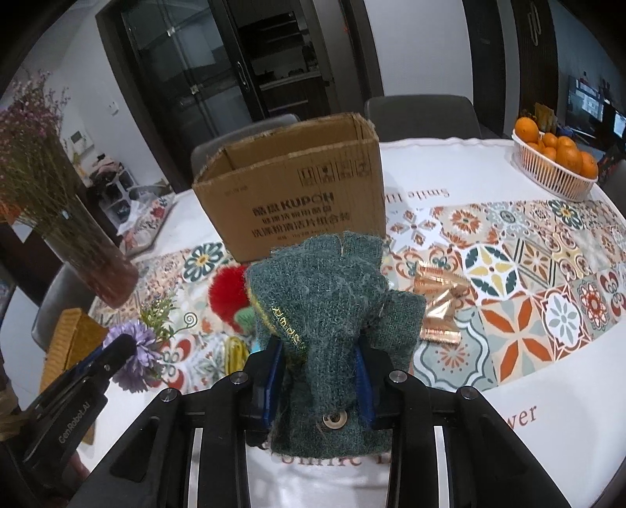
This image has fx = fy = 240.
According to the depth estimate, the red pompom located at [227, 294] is 25.5 cm from the camera.
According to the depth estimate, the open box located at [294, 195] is 27.3 cm from the camera.
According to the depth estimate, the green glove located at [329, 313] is 9.7 cm from the camera.
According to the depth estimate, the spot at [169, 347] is 30.1 cm from the camera.
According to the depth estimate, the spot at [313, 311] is 9.9 cm from the camera.
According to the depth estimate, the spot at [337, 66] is 109.2 cm from the camera.
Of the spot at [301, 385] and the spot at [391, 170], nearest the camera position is the spot at [301, 385].
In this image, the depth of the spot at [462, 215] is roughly 33.1 cm.
